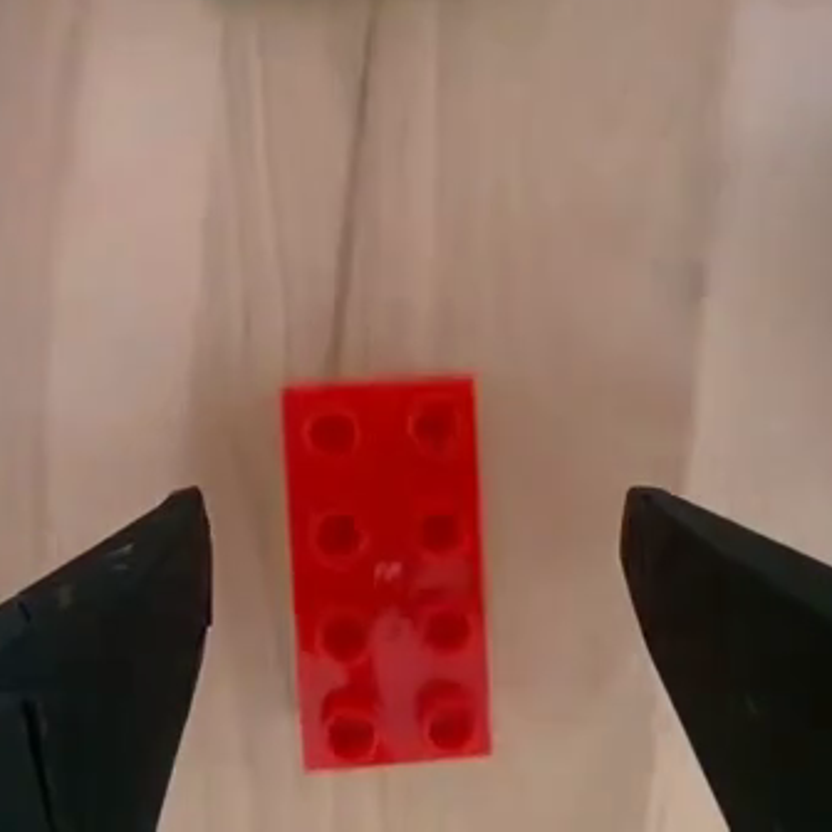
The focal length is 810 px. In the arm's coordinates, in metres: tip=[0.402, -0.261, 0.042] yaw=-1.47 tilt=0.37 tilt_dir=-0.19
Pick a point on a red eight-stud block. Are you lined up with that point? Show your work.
Red eight-stud block: at (385, 570)
Going straight down, the gripper lands at: (397, 518)
Offset right in the image ≈ -0.002 m
Offset up in the image ≈ -0.008 m
Image right, in the arm's axes = (cos(yaw), sin(yaw)) = (cos(-1.47), sin(-1.47)) = (0.101, -0.995)
Image up, in the arm's axes = (-sin(yaw), cos(yaw)) = (0.995, 0.101)
Move = offset right * image right + offset up * image up = -0.002 * (0.101, -0.995) + (-0.008) * (0.995, 0.101) = (-0.008, 0.001) m
Goal = tip + move = (0.402, -0.261) + (-0.008, 0.001) = (0.394, -0.260) m
Length of the move = sqrt((-0.008)^2 + 0.001^2) = 0.008 m
Lined up (within 0.02 m)? 0.008 < 0.02, so yes
